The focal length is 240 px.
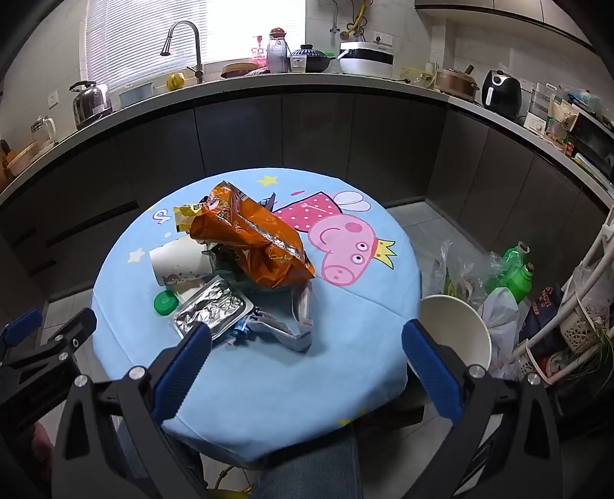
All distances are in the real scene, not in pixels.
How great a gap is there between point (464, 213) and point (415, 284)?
125.7 cm

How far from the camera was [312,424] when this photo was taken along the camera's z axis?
0.606 feet

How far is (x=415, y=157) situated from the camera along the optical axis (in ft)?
4.032

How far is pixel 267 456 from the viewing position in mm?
167

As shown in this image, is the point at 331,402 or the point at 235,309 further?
the point at 235,309

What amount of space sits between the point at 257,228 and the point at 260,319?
94 millimetres

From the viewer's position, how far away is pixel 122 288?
0.288 meters

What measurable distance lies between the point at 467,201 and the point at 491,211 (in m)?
0.181

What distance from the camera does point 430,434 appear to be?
0.552 metres

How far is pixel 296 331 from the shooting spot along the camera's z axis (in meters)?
0.257

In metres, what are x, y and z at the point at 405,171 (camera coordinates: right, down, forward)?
(0.584, -0.507, 1.271)

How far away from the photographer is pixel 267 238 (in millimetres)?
241

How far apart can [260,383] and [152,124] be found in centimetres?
91.0

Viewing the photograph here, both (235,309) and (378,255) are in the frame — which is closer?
(235,309)

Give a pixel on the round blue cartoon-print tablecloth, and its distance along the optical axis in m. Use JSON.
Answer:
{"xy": [345, 368], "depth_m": 0.225}

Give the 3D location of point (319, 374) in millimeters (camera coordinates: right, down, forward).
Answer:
(12, 122, 221)

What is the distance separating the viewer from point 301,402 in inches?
7.83

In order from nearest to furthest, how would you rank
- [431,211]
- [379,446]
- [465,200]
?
[379,446] → [465,200] → [431,211]
